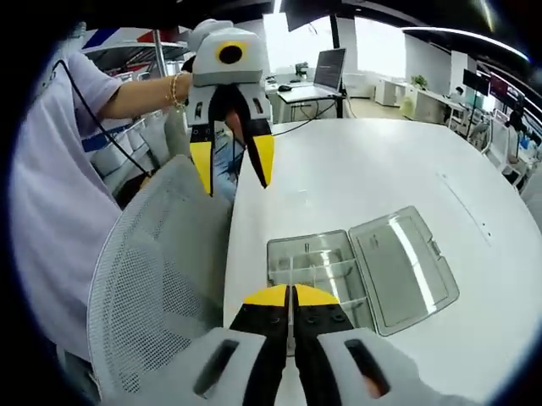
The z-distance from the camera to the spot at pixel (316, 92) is 743 mm.
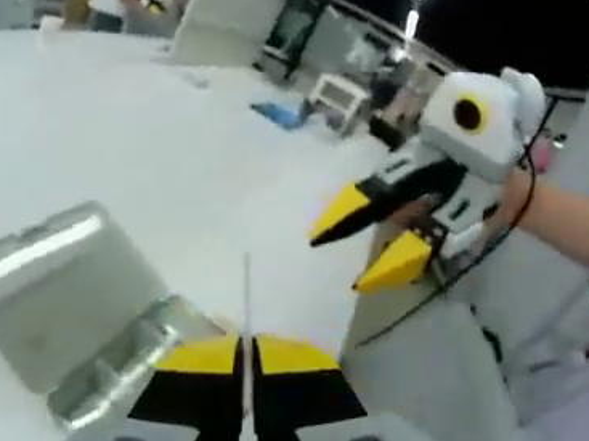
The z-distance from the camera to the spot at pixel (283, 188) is 705 mm.
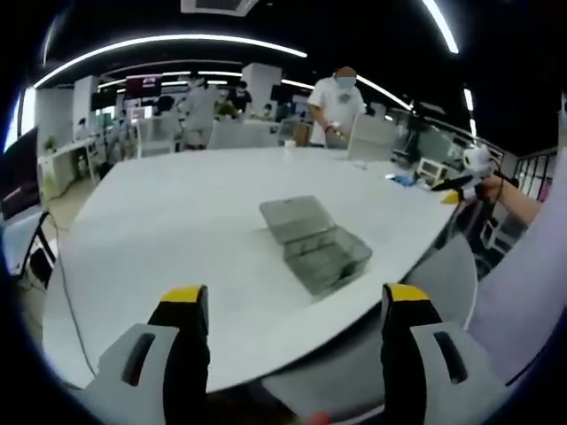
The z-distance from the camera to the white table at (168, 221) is 435 mm.
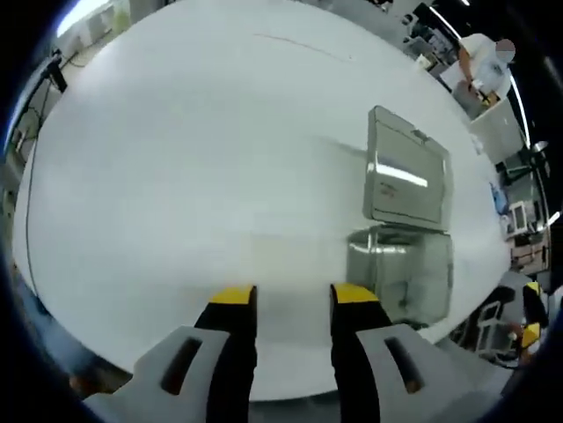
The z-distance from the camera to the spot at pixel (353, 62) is 328 mm.
